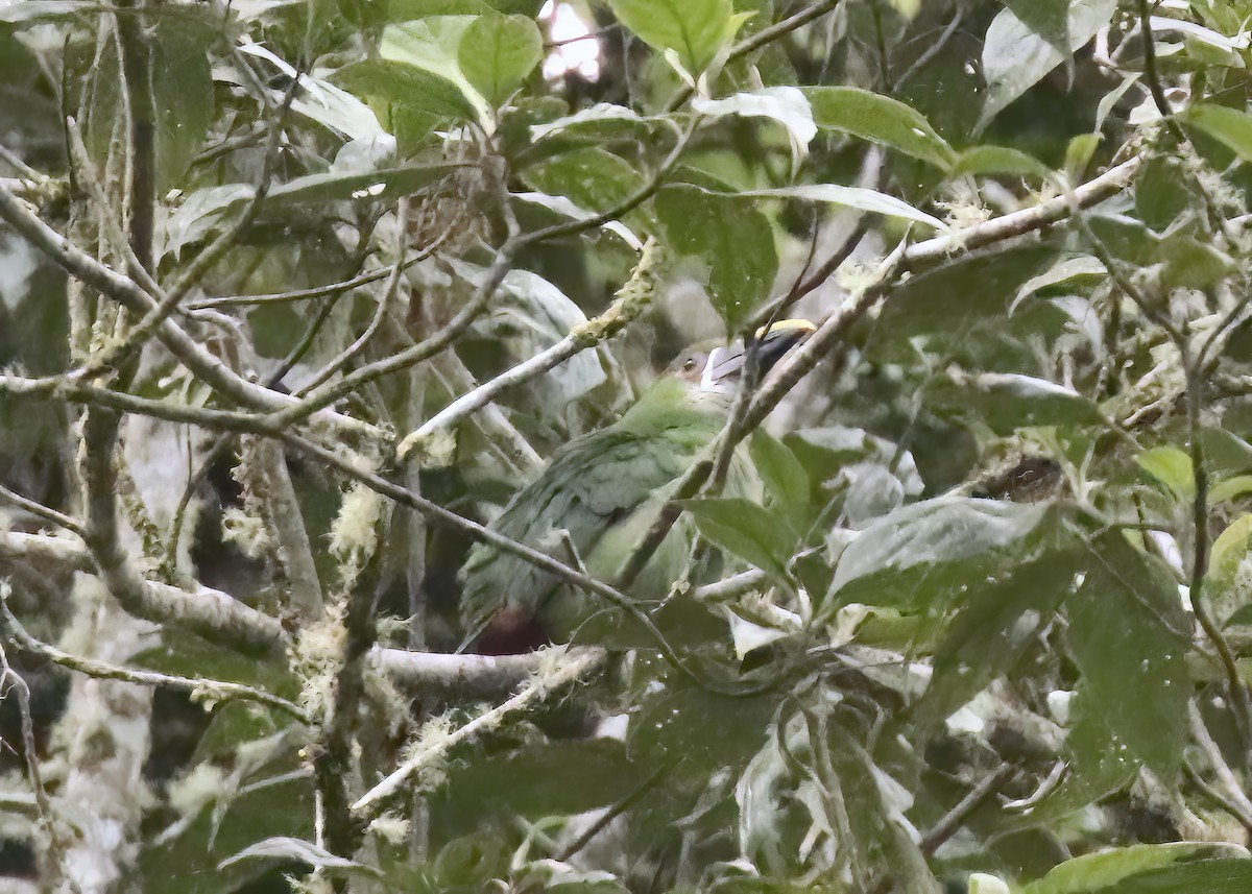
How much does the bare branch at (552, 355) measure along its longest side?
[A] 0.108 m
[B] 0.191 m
[B] 0.191 m
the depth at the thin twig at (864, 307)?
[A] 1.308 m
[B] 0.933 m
[B] 0.933 m
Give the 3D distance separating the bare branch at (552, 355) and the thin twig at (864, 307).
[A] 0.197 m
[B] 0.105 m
[A] 0.197 m
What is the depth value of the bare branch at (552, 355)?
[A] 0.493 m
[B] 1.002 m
[B] 1.002 m
